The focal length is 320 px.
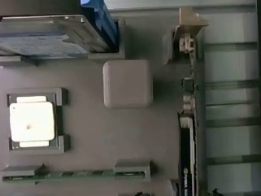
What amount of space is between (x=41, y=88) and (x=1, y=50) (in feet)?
0.212

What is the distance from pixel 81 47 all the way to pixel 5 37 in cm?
6.3

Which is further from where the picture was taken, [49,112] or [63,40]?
[49,112]

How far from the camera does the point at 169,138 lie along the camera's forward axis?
0.327 meters

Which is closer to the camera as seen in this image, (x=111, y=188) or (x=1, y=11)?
(x=1, y=11)

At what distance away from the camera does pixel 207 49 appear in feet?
1.088

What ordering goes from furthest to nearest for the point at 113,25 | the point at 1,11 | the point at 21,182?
the point at 21,182
the point at 113,25
the point at 1,11

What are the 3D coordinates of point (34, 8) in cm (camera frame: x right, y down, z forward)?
(-5.2, -4.9, 18.5)

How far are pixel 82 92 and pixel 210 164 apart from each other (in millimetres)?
153

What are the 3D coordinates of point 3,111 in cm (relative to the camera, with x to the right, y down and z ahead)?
(-12.7, 1.4, 33.7)

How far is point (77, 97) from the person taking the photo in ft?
1.094

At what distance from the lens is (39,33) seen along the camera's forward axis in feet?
0.721

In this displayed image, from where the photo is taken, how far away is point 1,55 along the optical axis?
301 mm

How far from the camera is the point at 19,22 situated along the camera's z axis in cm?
19.3

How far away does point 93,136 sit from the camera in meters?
0.332

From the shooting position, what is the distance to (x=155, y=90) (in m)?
0.329

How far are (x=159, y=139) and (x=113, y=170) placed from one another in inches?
2.23
